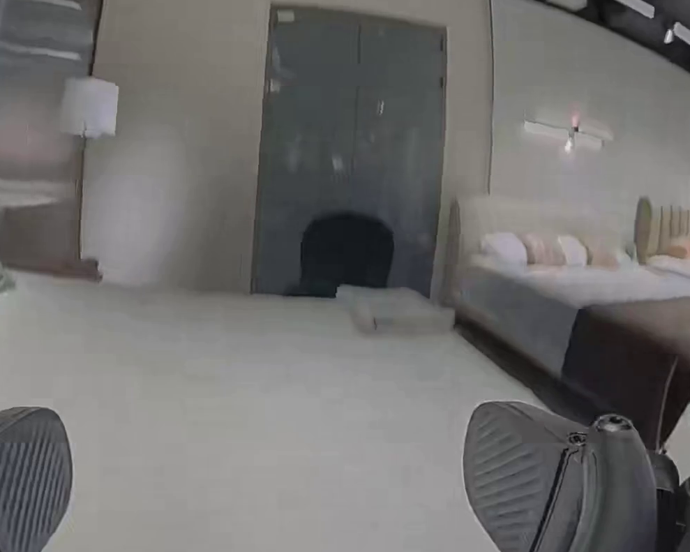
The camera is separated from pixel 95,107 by 176.6 cm.
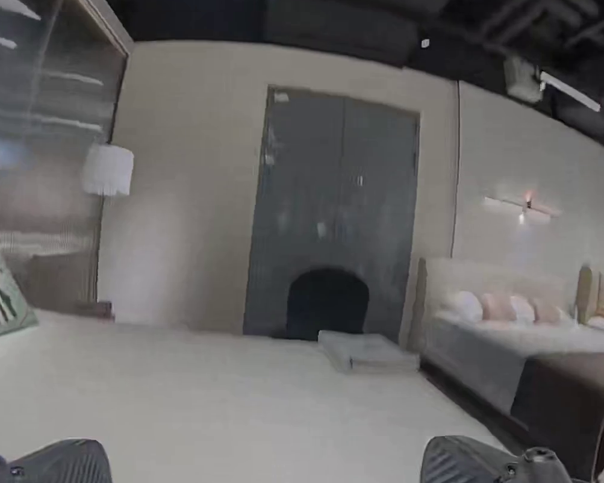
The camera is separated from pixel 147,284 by 274.5 cm.
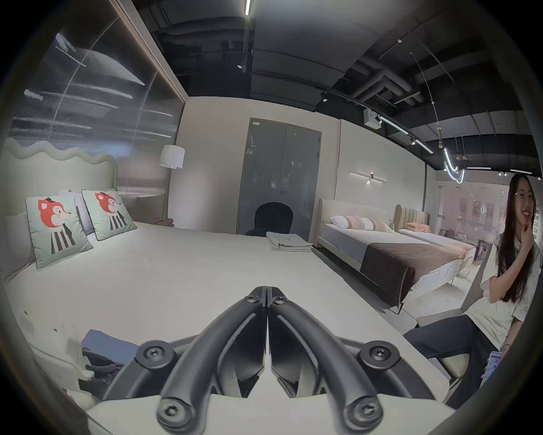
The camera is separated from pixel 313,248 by 301.1 cm.
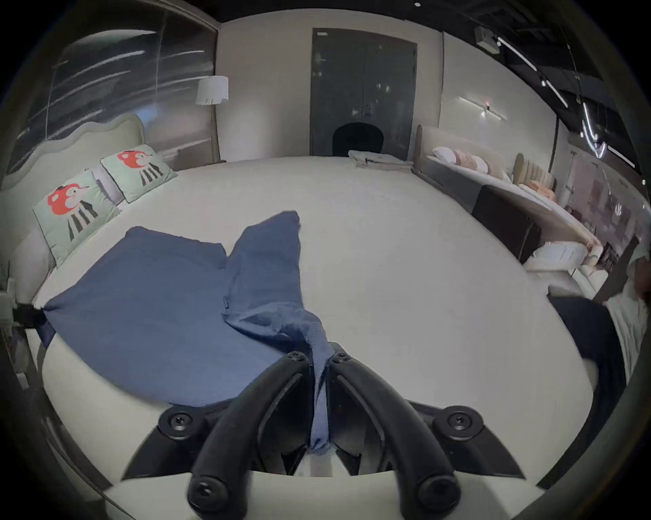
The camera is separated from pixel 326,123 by 219.5 cm.
